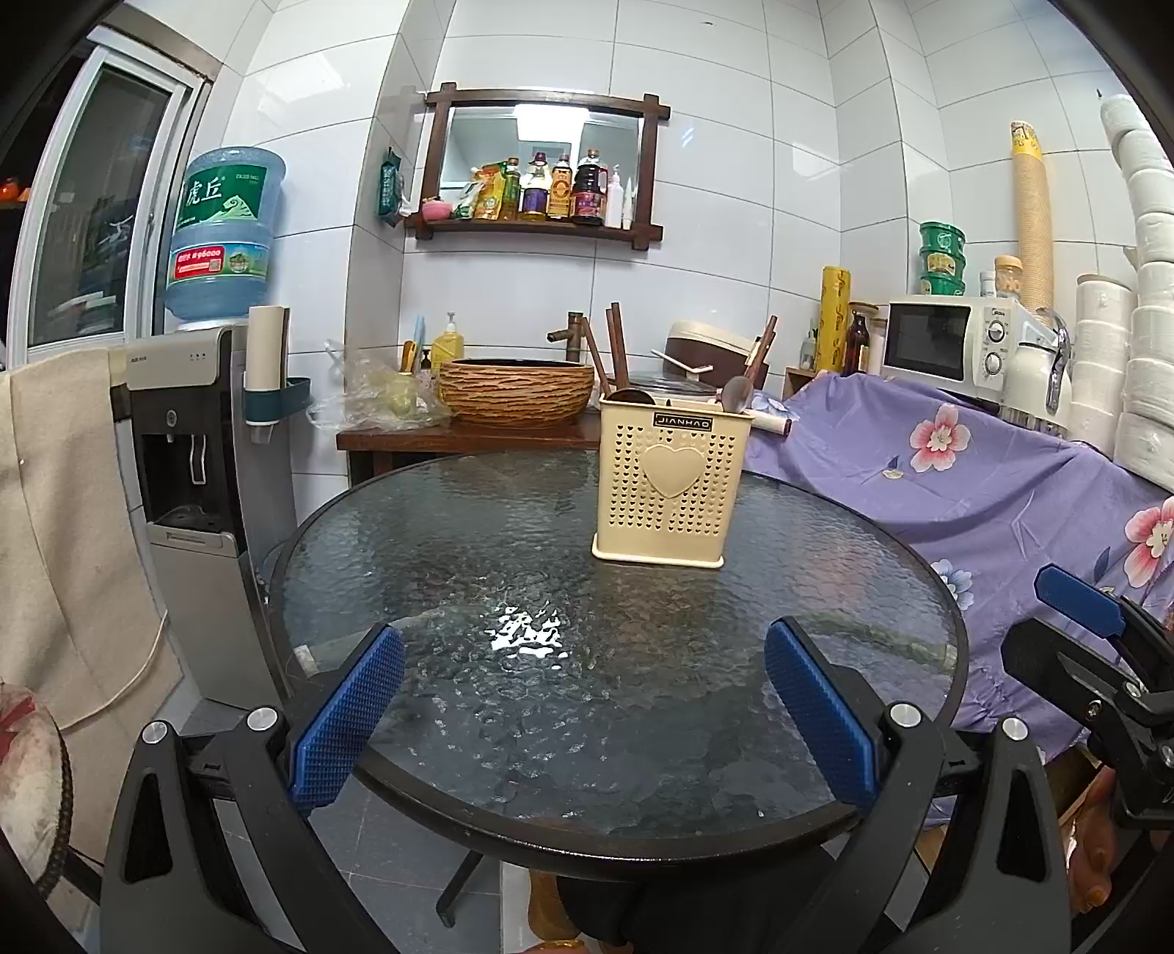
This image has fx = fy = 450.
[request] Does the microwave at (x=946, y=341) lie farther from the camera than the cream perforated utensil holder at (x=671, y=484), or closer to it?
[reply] farther
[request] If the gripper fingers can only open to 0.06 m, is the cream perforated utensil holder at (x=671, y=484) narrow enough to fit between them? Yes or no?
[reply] no
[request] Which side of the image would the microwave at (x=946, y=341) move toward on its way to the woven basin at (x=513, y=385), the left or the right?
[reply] left
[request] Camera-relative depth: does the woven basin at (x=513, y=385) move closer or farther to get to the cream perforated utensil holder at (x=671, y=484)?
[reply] closer
